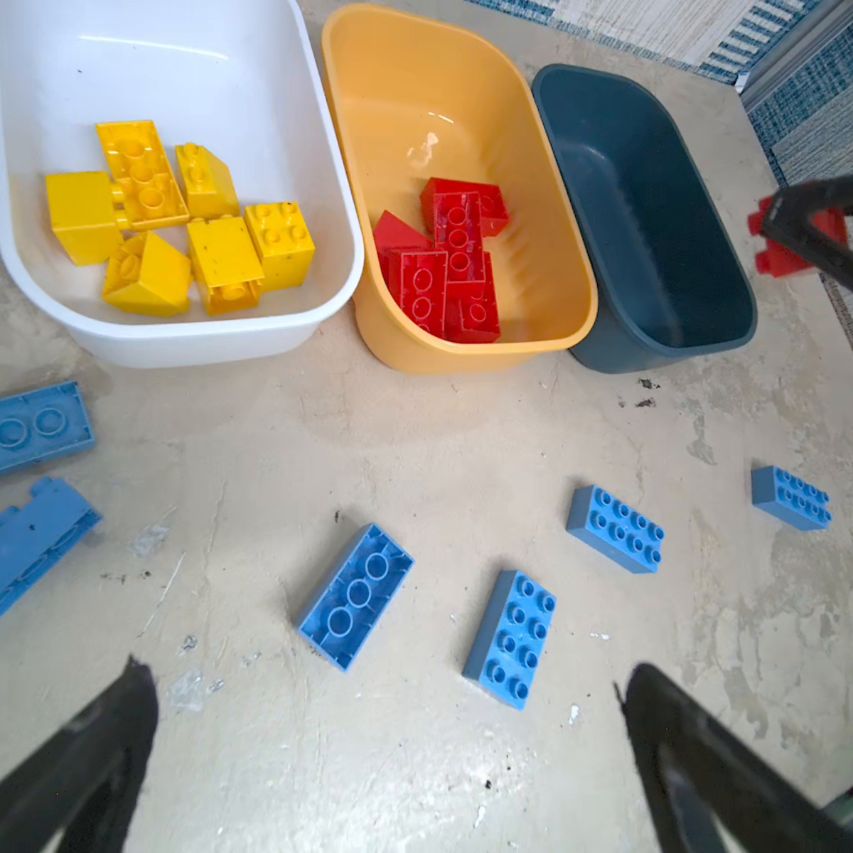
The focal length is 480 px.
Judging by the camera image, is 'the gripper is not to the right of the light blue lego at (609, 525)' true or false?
true
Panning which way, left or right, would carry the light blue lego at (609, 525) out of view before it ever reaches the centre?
left
